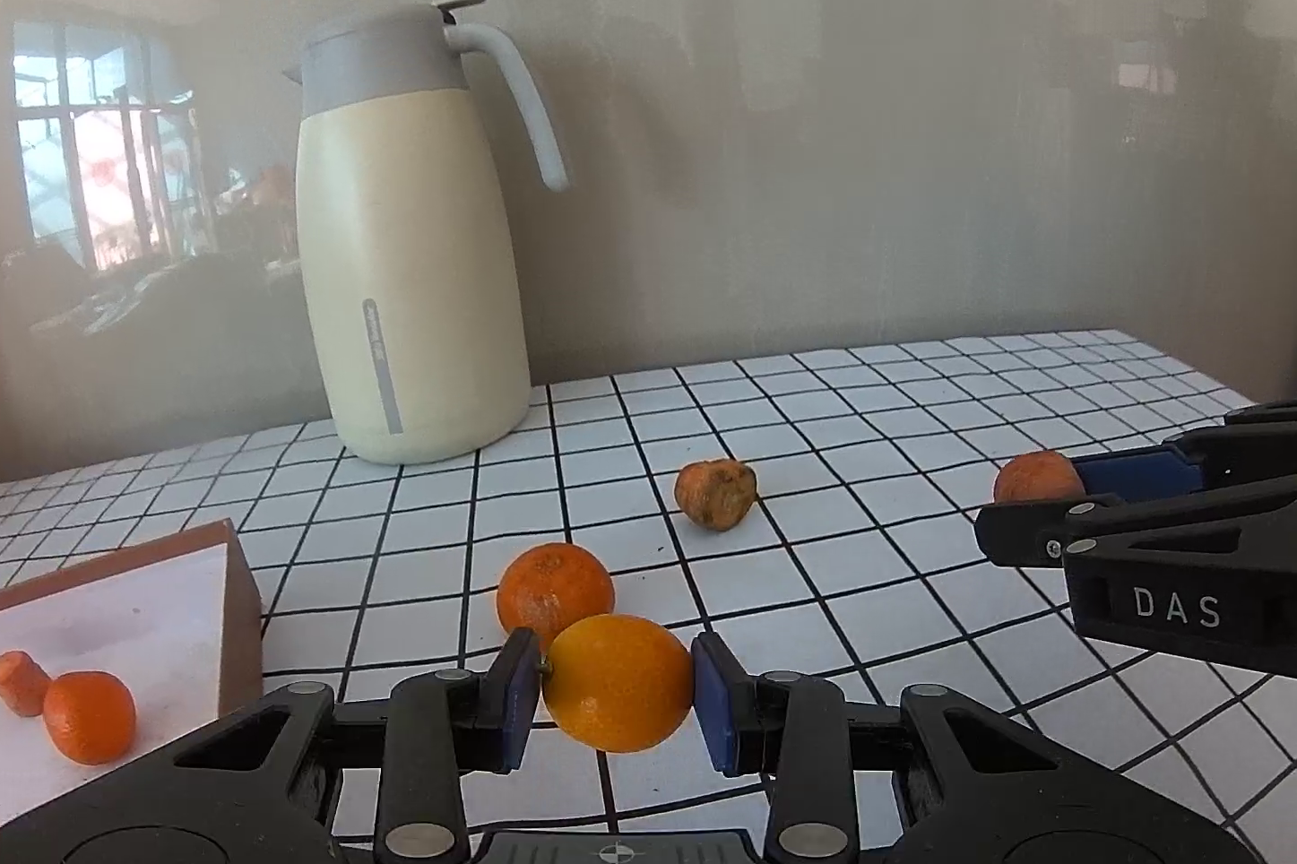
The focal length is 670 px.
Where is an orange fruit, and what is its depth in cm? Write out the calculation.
Position in the image: (619, 673)
Opposite edges: (612, 752), (625, 615)
Span in the image = sqrt((625 - 612)^2 + (752 - 615)^2) = 138 px
True span ≈ 3.0 cm
Depth = focal length * true span / span in the image = 670 * 3.0 / 138 = 14.6 cm
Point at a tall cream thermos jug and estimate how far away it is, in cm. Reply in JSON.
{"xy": [405, 248], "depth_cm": 33.3}
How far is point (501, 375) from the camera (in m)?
0.396
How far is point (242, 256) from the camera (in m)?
0.440
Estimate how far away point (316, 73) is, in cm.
29.4
